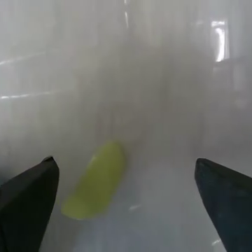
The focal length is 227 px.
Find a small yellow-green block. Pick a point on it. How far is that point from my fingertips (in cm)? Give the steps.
Where the fingertips would meet: at (128, 167), depth ≈ 11.0 cm
Small yellow-green block: at (95, 181), depth ≈ 14.1 cm
Ahead = object depth − fingertip depth = 14.1 − 11.0 = 3.1 cm
Right of the fingertips ≈ -1.8 cm
Down from the fingertips ≈ 1.4 cm
Straight-line distance = √(ahead² + right² + down²) = √(3.1² + (-1.8)² + 1.4²) = 3.8 cm
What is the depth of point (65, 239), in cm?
16.1
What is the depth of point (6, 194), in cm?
6.9
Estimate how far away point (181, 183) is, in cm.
13.1
